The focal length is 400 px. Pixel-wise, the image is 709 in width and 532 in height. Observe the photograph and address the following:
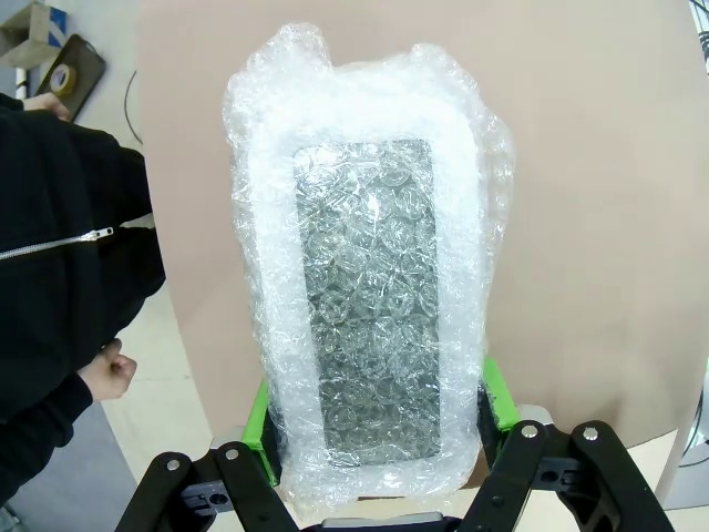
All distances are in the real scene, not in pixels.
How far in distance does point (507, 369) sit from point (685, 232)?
245 mm

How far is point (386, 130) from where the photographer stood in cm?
9.9

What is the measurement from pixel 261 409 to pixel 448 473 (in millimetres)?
69

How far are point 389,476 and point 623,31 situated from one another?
16.62 inches

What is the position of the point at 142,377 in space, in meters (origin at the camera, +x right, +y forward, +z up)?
(-0.835, 1.392, -0.424)

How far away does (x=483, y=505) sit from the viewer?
0.232 ft

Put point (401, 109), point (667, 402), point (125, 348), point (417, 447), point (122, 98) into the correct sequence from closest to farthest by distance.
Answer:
point (401, 109) < point (417, 447) < point (667, 402) < point (122, 98) < point (125, 348)

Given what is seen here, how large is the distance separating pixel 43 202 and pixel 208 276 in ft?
0.625

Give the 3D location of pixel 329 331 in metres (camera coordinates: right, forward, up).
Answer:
(-0.007, 0.111, -0.017)

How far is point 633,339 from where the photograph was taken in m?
0.347

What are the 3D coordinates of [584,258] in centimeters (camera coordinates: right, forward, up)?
(21.4, 33.1, 1.0)

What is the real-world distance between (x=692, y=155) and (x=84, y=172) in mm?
672

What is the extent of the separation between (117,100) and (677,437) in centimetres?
173.2

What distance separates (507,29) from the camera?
0.948 ft

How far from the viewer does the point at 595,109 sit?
299mm

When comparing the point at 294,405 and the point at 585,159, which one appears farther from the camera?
the point at 585,159

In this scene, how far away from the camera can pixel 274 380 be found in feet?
0.376

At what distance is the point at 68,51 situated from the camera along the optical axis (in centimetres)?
112.0

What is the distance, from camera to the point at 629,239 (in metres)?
0.324

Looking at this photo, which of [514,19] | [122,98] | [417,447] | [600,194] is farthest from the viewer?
[122,98]

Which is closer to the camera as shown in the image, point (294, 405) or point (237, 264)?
point (294, 405)

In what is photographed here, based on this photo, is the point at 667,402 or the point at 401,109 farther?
the point at 667,402

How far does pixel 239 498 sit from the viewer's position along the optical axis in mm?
80
